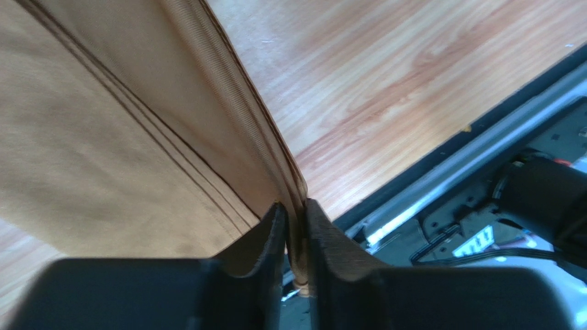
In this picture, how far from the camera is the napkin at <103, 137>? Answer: 6.1in
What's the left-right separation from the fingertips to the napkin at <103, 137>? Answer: 4.0in to the left
